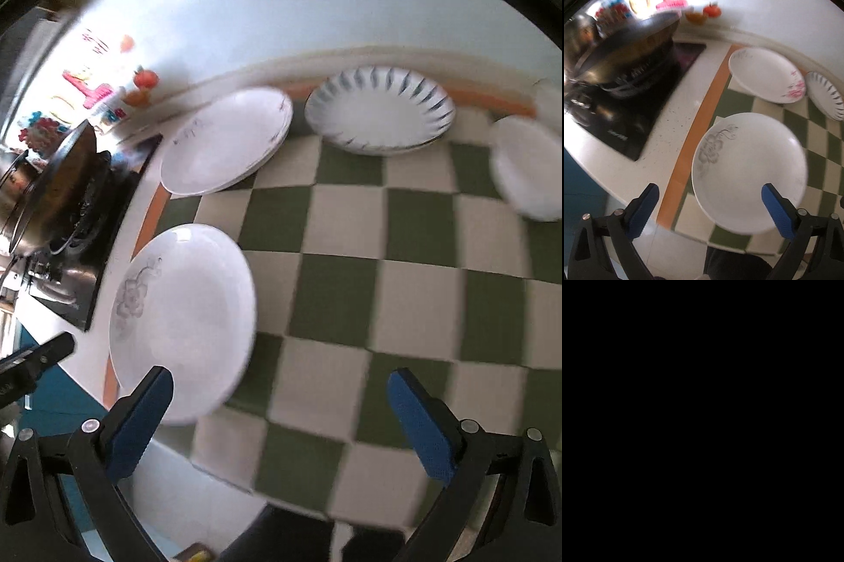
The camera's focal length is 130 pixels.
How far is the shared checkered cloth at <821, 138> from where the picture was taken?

9.0 inches

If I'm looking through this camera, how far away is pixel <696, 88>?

11.5 inches

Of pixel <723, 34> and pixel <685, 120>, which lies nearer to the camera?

Pixel <685, 120>

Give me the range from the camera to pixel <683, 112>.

10.7 inches

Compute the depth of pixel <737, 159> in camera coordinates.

9.1 inches

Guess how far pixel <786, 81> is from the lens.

11.3 inches

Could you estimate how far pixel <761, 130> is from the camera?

9.4 inches

